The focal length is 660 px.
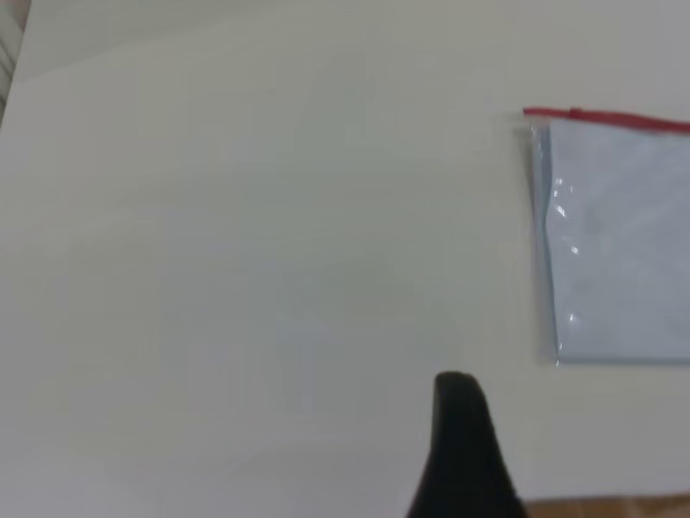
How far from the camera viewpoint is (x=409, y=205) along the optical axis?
0.59m

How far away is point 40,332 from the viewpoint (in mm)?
538

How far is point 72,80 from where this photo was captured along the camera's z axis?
2.148 ft

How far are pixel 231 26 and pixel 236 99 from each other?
0.10 m

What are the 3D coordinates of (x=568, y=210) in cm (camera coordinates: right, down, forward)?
(19.1, -4.9, 58.7)

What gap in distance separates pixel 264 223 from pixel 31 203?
0.683ft

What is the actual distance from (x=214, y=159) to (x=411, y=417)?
0.30 m

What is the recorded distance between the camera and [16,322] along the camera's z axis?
0.54 meters

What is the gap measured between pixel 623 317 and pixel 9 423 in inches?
19.27

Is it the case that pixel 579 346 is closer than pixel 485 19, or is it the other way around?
pixel 579 346

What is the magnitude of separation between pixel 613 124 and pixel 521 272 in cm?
17.8

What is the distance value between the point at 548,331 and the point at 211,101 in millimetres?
379

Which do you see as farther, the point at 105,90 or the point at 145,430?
the point at 105,90

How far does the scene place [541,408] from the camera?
511 mm

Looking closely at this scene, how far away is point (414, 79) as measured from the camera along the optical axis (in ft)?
2.15

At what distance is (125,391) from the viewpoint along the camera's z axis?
517 millimetres

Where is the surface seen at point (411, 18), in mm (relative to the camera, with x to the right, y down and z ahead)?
(61, -258, 690)

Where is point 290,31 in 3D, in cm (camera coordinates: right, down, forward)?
(-6.4, -24.2, 68.3)

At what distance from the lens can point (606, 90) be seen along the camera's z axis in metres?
0.65

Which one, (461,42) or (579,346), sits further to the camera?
(461,42)

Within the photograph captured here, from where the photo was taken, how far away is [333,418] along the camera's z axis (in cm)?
50.7
